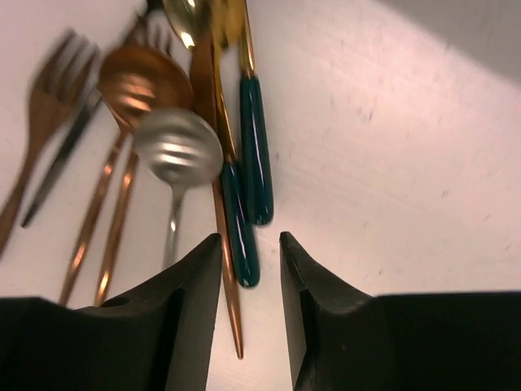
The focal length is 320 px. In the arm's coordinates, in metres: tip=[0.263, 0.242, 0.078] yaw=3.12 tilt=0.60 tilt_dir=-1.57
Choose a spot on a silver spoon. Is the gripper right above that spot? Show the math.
Silver spoon: at (177, 146)
Going straight down, the gripper lands at: (254, 214)
Offset right in the picture ≈ -0.038 m
Offset up in the picture ≈ 0.040 m
Picture right, in the arm's axes = (cos(yaw), sin(yaw)) = (cos(3.12), sin(3.12)) = (-1.000, 0.022)
Picture up, in the arm's axes = (-sin(yaw), cos(yaw)) = (-0.022, -1.000)
Move = offset right × picture right + offset up × picture up = -0.038 × (-1.000, 0.022) + 0.040 × (-0.022, -1.000) = (0.037, -0.041) m
Target = tip + move = (0.263, 0.242) + (0.037, -0.041) = (0.300, 0.201) m
Distance to move = √(0.037² + (-0.041)²) = 0.055 m
Lined up (within 0.02 m)? 0.055 ≥ 0.02, so no
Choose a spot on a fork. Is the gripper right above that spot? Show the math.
Fork: at (57, 90)
Going straight down, the gripper lands at: (254, 214)
Offset right in the picture ≈ -0.107 m
Offset up in the picture ≈ 0.070 m
Picture right, in the arm's axes = (cos(yaw), sin(yaw)) = (cos(3.12), sin(3.12)) = (-1.000, 0.022)
Picture up, in the arm's axes = (-sin(yaw), cos(yaw)) = (-0.022, -1.000)
Move = offset right × picture right + offset up × picture up = -0.107 × (-1.000, 0.022) + 0.070 × (-0.022, -1.000) = (0.105, -0.072) m
Target = tip + move = (0.263, 0.242) + (0.105, -0.072) = (0.368, 0.170) m
Distance to move = √(0.105² + (-0.072)²) = 0.127 m
Lined up (within 0.02 m)? 0.127 ≥ 0.02, so no
